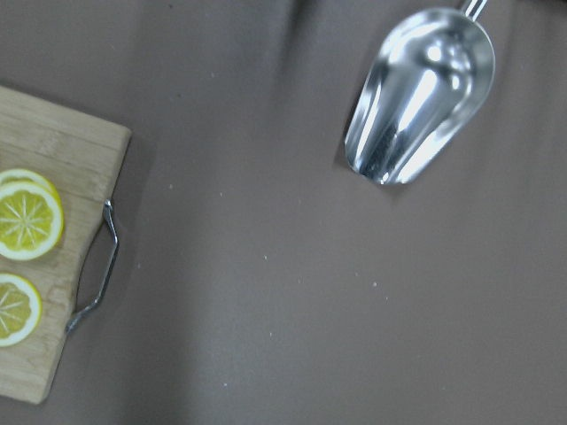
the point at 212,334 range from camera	36.2 cm
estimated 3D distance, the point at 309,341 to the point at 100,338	18.2 cm
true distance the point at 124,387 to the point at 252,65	30.2 cm
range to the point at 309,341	37.1 cm
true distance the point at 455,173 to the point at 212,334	26.5 cm
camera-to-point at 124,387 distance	35.7 cm
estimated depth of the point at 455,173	37.8 cm
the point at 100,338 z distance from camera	35.3 cm
